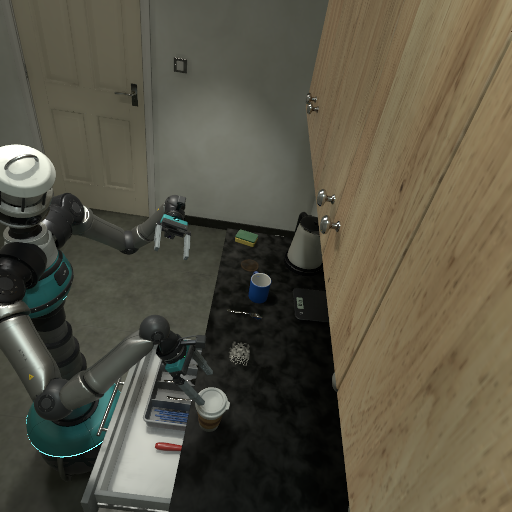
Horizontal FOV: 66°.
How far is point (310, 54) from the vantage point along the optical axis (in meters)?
2.44

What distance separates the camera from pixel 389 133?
1.632 feet

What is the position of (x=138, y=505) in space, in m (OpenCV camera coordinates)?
(-0.316, 0.671, 1.051)

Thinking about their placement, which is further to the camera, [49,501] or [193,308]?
[193,308]

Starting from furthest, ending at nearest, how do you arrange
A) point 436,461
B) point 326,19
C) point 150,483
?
1. point 326,19
2. point 150,483
3. point 436,461

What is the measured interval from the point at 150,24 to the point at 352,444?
264.6 cm

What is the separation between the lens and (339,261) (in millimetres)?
653

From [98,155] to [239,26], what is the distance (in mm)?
1401

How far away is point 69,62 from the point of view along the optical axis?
2.57 m

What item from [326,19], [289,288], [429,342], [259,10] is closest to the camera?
[429,342]

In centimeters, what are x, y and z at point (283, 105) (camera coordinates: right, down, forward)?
(18.7, -102.1, 265.0)

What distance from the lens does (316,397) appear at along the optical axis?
1.26 m

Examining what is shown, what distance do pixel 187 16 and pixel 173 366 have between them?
2.24 m

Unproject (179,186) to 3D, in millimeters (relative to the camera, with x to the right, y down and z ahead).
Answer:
(-606, -551, 3096)

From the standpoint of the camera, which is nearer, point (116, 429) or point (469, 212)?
point (469, 212)

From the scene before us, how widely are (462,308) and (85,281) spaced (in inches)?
106.59

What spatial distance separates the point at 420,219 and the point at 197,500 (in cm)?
94.5

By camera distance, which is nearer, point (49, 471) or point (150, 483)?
point (150, 483)

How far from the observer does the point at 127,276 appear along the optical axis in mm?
2741

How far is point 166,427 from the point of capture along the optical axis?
124.2 cm

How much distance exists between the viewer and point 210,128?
2.78 m

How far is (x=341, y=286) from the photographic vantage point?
618mm

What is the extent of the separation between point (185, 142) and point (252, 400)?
214.5cm
